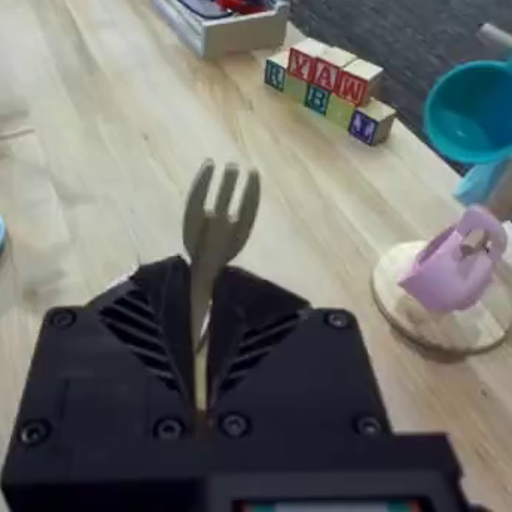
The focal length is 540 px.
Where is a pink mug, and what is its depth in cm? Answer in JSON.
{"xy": [448, 279], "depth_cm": 32.4}
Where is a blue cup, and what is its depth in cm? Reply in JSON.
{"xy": [481, 97], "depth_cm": 31.0}
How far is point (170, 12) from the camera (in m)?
0.704
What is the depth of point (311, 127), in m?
0.558
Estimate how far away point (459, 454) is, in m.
0.327
